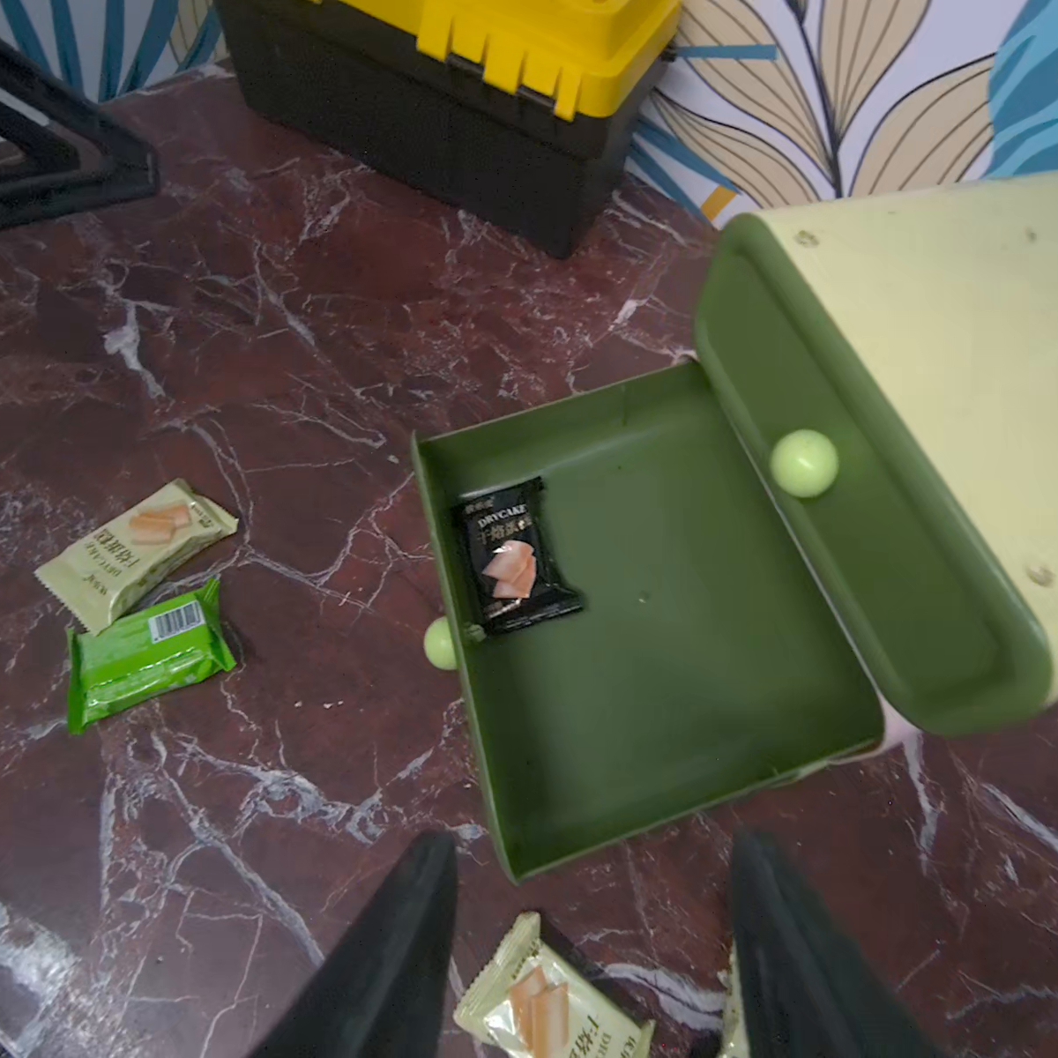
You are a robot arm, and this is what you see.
Judging by the image, how wide do you think the pale yellow packet located at <126, 556> is, in centimetres?
Answer: approximately 4.5 centimetres
If I drew a straight line from the pale yellow packet located at <126, 556> to the black packet located at <496, 516>, how long would it be, in centimetres?
Answer: approximately 21.1 centimetres
Depth reading at the bottom drawer located at <667, 699>, in centimetres?
Answer: approximately 29.9 centimetres
